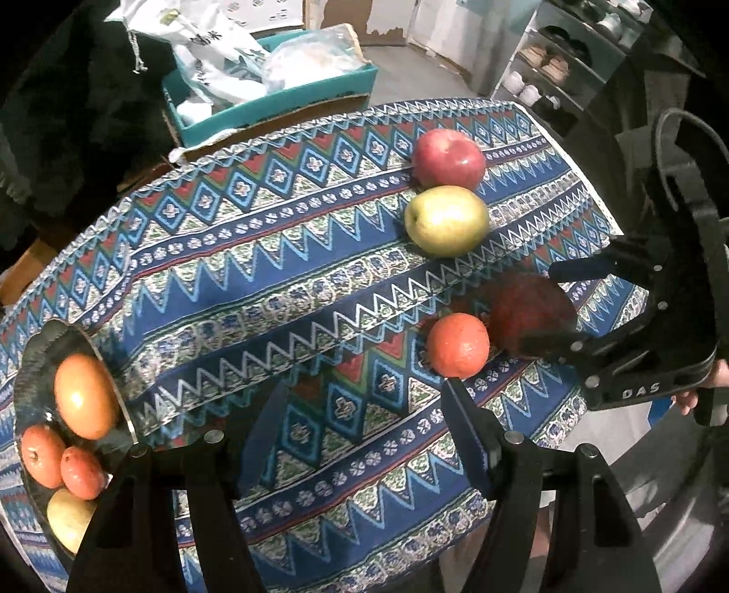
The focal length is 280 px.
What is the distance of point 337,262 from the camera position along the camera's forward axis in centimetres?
22.5

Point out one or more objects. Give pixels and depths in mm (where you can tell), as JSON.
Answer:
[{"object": "patterned tablecloth", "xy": [283, 292], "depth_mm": 205}, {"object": "teal box", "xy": [278, 102], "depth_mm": 323}, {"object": "glass plate", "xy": [69, 333]}]

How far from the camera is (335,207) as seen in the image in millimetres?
240

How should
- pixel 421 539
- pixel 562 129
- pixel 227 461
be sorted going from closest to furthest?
pixel 227 461 → pixel 421 539 → pixel 562 129

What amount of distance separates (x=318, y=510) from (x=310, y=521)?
10mm

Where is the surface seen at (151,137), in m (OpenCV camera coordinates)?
(-0.467, -0.376, 0.396)

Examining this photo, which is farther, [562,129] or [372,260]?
[562,129]

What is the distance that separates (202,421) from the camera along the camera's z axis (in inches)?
5.82

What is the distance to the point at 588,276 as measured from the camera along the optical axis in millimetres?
162

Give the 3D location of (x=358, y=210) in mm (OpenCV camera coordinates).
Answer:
(-4, -88, 245)

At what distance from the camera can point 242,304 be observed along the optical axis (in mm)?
191

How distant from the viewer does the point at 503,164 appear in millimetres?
306

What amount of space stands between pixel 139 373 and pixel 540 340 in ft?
0.90

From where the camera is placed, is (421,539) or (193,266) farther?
(193,266)

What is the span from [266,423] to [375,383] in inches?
4.74

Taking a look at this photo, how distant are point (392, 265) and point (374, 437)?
5.41 inches

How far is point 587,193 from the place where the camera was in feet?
0.99

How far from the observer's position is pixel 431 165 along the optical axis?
0.736 feet
